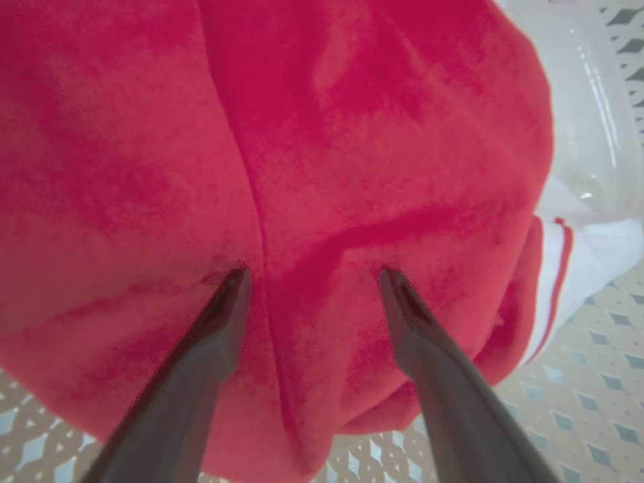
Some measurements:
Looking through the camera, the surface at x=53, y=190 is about 8 cm away.
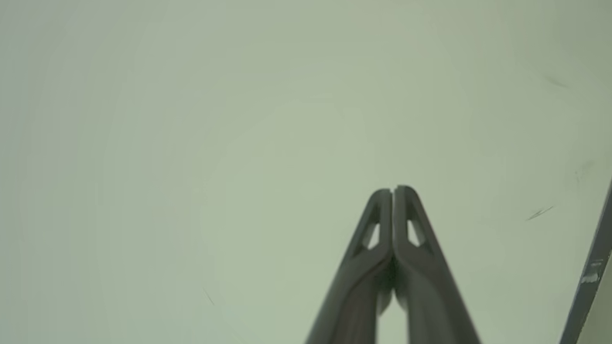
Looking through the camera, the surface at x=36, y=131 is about 54 cm away.
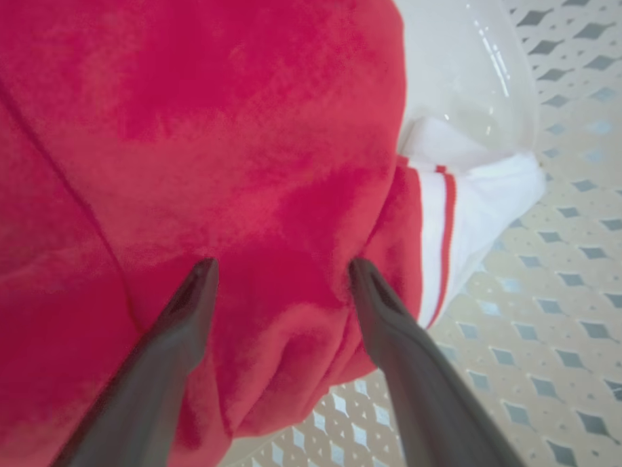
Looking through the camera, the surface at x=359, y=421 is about 12 cm away.
